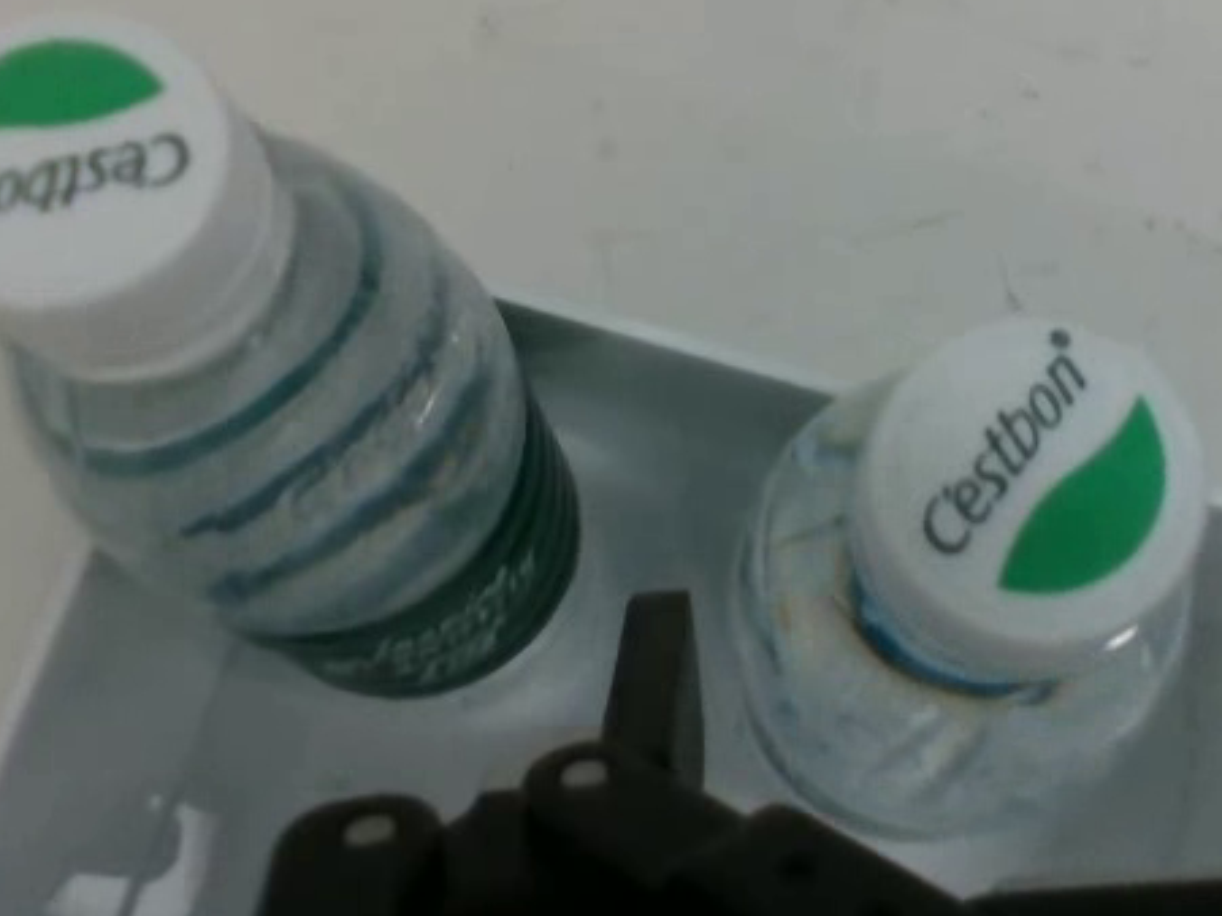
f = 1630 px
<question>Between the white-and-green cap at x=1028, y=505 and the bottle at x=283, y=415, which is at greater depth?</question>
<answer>Looks like the bottle.</answer>
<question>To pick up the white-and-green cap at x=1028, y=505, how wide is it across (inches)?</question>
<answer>1.3 inches or so.</answer>
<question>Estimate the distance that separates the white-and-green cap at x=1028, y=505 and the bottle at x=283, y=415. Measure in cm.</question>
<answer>Around 8.9 centimetres, point to point.</answer>
